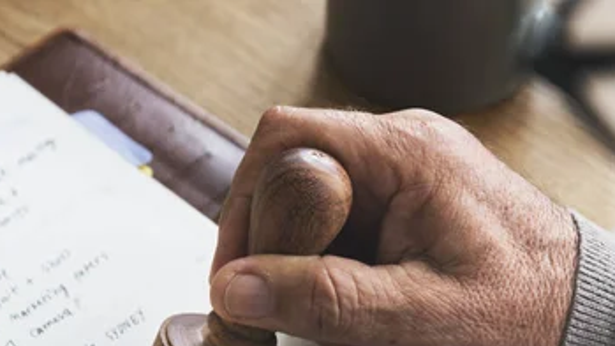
Query: Guess how far the spot at (203, 48) is from the lens.
(A) 89.1 cm
(B) 147.2 cm
Result: (A) 89.1 cm
Query: Guess how far the blue sticky note at pixel (113, 136) is from the lens.
(A) 40.3 cm
(B) 169.5 cm
(C) 82.7 cm
(D) 19.7 cm
Result: (C) 82.7 cm
Query: Guess how far the spot at (300, 240) is from the lens.
(A) 420.6 cm
(B) 127.1 cm
(C) 231.3 cm
(D) 69.9 cm
Result: (D) 69.9 cm
